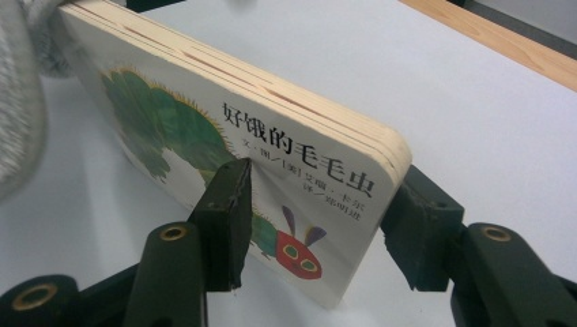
Between the spot at (75, 232) and the spot at (95, 19), the one closer to the camera is the spot at (95, 19).
Between the spot at (570, 210) and the green caterpillar cover at (204, 136), the one closer to the camera is the green caterpillar cover at (204, 136).
Between the spot at (106, 220) and the spot at (215, 250), the one closer to the camera is the spot at (215, 250).
The photo places the spot at (274, 127) at a depth of 7.8 cm.
In this image, the depth of the spot at (251, 127) is roughly 8.4 cm.
Measured point to point, the green caterpillar cover at (204, 136) and the spot at (251, 127) are 2.9 cm apart.
Measured point to point, the spot at (274, 127) and the spot at (75, 232) are 19.3 cm apart.
